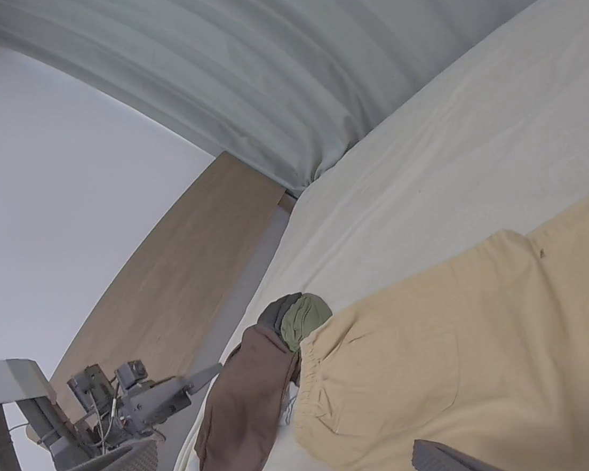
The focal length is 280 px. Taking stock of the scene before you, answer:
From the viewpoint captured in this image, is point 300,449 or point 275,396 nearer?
point 300,449

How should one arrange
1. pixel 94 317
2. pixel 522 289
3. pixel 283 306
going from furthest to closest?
pixel 94 317 > pixel 283 306 > pixel 522 289

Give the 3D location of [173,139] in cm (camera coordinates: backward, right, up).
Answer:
(-143.0, -64.0, 54.0)

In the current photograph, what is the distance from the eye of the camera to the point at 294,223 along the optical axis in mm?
1232

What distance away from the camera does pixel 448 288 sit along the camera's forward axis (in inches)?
10.32

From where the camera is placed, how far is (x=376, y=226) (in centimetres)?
56.6

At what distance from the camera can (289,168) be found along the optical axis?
57.39 inches

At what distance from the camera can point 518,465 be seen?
0.345ft

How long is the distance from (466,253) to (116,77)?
1710mm

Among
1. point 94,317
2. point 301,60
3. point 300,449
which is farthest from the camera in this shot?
point 301,60

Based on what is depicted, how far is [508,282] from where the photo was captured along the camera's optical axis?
8.13 inches

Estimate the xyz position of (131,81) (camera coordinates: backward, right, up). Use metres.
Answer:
(-1.260, -0.812, 0.837)

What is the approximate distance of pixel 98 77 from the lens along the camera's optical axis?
126.0cm

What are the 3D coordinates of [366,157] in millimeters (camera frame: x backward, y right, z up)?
(-973, 251, 280)

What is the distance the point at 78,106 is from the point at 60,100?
0.402ft

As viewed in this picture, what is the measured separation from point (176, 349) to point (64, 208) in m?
0.754

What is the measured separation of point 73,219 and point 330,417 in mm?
1187

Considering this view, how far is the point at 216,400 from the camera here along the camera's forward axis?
19.02 inches

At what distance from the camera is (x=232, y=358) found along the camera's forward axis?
601 mm

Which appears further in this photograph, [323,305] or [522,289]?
[323,305]

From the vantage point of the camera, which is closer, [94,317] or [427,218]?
[427,218]

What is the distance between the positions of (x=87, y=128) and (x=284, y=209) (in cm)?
111.3

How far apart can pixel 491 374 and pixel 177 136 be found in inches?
64.67
